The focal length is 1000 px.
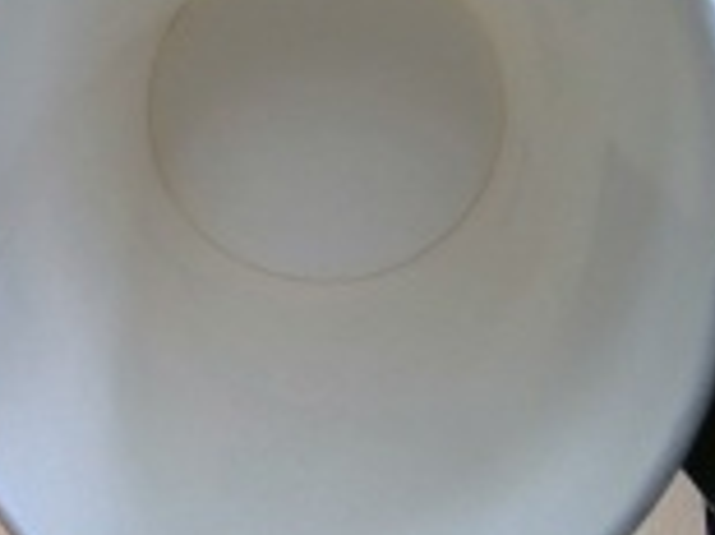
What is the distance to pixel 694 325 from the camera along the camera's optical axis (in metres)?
0.09

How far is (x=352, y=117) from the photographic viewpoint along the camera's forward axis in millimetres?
139

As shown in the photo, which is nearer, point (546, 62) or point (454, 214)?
point (546, 62)

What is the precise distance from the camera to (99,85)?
0.12 m

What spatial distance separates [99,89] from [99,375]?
1.44 inches

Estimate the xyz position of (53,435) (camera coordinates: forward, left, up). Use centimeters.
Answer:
(9.1, 2.8, -1.6)

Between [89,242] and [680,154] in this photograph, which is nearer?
[680,154]

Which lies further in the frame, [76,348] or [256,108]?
[256,108]

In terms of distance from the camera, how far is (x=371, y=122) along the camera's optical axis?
5.47 inches

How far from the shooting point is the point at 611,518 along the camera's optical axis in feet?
0.30

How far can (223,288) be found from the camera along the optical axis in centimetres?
13.8

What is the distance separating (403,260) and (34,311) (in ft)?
0.21

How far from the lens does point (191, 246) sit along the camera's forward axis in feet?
0.47

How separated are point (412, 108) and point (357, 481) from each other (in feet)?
0.18

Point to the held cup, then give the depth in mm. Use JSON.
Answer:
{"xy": [329, 371], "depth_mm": 123}

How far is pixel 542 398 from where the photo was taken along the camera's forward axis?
0.337 ft

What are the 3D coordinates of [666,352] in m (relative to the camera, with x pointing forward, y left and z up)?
(0.094, -0.026, -0.007)
